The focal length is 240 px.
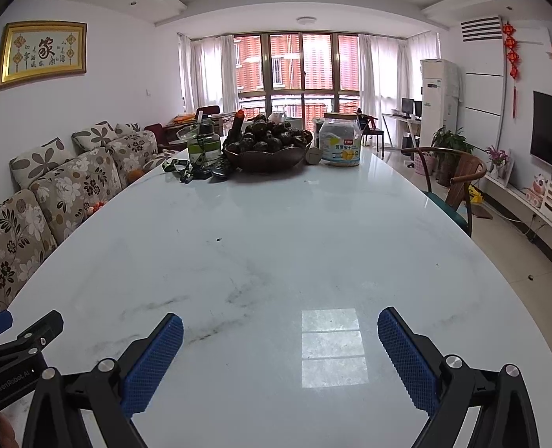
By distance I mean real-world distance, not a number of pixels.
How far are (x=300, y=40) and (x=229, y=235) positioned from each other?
16.180 feet

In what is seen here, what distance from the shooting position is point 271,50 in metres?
3.805

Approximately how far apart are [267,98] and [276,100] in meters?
0.183

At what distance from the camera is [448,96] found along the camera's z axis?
7.567 feet

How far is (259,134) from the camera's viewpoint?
0.568 m

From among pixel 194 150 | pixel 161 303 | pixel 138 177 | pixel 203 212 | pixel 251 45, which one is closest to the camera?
pixel 161 303

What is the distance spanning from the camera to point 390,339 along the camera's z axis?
3.60 inches

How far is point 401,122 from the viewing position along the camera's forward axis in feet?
12.209

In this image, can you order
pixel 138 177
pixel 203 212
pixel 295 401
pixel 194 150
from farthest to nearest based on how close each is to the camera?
1. pixel 138 177
2. pixel 194 150
3. pixel 203 212
4. pixel 295 401

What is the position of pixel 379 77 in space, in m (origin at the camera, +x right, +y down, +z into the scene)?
(1.944, -2.903, 3.760)

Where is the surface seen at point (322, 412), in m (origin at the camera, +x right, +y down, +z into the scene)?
(0.032, 0.131, 0.130)

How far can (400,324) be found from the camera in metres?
0.086

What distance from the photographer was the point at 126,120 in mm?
2145

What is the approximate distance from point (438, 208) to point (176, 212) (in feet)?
1.681

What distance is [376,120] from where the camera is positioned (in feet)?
13.475

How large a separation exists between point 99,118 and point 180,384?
98.88 inches

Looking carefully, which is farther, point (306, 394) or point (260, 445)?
point (306, 394)

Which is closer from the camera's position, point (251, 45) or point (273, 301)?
point (273, 301)

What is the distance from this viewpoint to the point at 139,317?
8.41 inches

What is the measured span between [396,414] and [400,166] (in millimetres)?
3977

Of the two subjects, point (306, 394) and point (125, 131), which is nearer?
point (306, 394)

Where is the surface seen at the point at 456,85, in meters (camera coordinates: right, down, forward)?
(2.399, -1.976, 2.193)

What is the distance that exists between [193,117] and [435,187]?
11.335 ft
